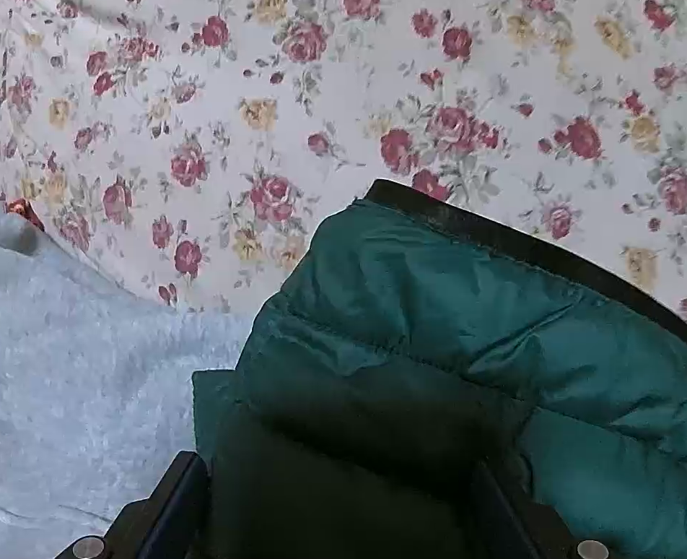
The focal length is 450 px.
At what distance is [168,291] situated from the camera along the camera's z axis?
0.887ft

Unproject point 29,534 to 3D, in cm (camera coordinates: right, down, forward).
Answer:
(-14.2, 10.7, 13.7)

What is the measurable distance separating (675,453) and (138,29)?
429mm

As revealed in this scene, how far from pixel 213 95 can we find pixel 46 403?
223 millimetres

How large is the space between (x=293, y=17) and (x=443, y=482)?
0.290 m

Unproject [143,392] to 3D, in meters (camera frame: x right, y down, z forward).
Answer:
(-0.101, 0.054, 0.203)

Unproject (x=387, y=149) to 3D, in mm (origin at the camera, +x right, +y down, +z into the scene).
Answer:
(26, -77, 256)

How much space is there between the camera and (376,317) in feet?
0.428

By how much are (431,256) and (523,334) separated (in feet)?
0.120

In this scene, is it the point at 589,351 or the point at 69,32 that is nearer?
the point at 589,351

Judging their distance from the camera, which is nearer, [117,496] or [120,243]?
[117,496]

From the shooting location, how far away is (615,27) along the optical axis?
8.52 inches

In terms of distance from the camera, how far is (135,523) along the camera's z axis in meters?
0.072

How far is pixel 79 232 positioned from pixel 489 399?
28.9cm

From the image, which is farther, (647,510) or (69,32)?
(69,32)

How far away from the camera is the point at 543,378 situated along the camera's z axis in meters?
0.125

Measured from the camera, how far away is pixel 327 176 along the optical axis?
261 mm

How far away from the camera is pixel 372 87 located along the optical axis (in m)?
0.259

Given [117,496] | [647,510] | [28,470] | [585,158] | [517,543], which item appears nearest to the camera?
[517,543]

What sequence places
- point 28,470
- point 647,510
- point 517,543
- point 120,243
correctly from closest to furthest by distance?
point 517,543 < point 647,510 < point 28,470 < point 120,243

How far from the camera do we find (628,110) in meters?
0.226

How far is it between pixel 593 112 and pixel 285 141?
191 millimetres

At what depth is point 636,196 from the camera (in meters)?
0.231
